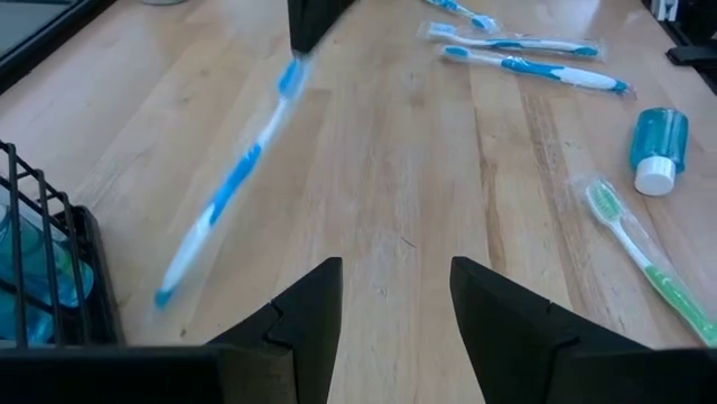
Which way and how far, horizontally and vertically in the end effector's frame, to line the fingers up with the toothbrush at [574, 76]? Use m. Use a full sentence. It's 0.201 metres right and 0.053 metres up in the gripper's frame.
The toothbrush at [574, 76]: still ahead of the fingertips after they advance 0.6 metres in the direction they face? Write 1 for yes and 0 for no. 0
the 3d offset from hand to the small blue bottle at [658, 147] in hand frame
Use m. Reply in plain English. To get to the small blue bottle at [658, 147]: 0.217 metres right, 0.003 metres up and 0.178 metres forward.
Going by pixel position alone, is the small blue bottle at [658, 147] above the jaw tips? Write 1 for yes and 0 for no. 1.
